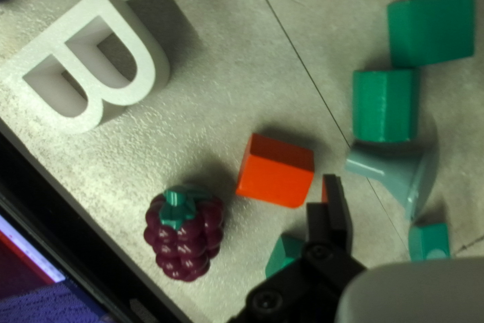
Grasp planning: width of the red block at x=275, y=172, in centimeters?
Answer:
approx. 4.3 cm
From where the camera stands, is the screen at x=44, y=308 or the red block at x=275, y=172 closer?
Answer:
the red block
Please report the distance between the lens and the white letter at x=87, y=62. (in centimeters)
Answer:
approx. 17.4 cm
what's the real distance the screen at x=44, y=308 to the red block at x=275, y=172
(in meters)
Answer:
approx. 0.213 m
